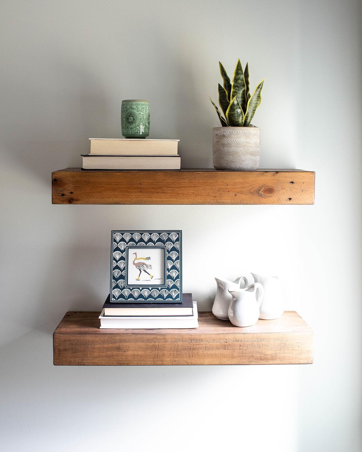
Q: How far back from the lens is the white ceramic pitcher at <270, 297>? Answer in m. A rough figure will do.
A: approx. 1.6 metres
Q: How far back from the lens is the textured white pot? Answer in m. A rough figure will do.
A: approx. 1.5 metres
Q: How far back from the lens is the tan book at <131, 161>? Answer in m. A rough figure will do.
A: approx. 1.5 metres
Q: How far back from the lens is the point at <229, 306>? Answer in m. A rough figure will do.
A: approx. 1.6 metres
